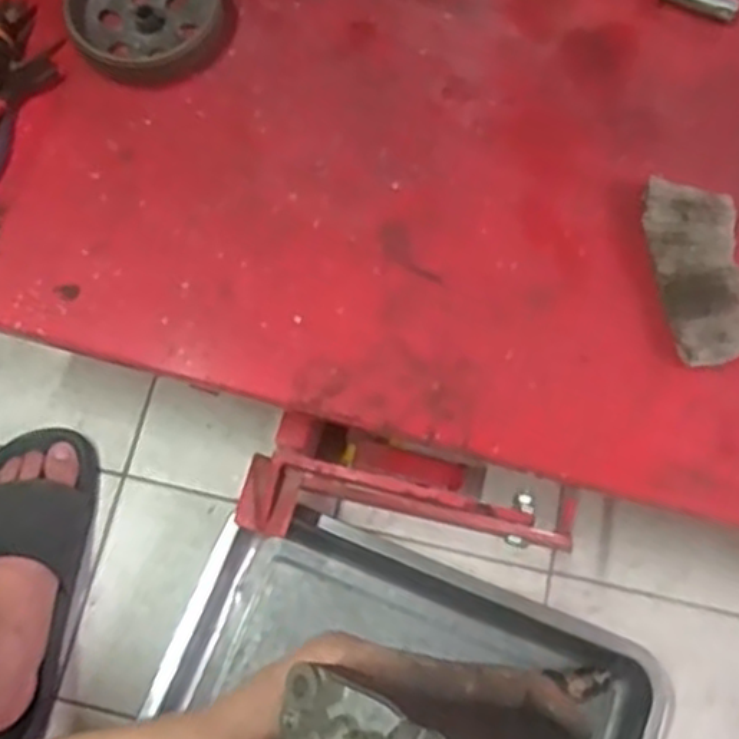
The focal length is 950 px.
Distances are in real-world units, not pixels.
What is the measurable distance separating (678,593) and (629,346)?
0.26 metres

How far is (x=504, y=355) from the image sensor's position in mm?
755

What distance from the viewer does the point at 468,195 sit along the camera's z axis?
81.2cm

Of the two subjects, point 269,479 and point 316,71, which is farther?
point 316,71

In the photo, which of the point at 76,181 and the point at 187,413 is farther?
the point at 187,413

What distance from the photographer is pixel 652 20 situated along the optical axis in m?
0.89

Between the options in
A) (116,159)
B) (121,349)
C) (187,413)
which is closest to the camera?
(121,349)

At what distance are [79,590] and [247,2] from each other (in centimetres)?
56.6

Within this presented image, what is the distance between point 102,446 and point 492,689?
66.6 cm

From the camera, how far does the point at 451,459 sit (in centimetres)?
86.3

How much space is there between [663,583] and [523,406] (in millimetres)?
259

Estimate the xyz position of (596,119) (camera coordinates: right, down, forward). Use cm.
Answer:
(20.1, -22.2, 84.3)

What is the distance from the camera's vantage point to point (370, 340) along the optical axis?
75.3cm

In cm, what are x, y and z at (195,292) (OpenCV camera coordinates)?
(-14.2, -6.3, 76.8)

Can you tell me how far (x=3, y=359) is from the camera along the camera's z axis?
0.93 m

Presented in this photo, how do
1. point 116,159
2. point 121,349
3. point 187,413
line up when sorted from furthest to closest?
point 187,413 → point 116,159 → point 121,349

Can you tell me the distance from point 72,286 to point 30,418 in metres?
0.21

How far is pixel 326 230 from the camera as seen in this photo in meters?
0.79

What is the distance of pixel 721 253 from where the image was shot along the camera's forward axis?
764mm

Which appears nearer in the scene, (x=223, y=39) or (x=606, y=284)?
(x=606, y=284)

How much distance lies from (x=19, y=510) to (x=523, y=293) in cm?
48.0

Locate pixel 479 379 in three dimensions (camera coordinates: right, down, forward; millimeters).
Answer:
(86, 7, 746)

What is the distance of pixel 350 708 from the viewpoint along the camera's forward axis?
273 millimetres
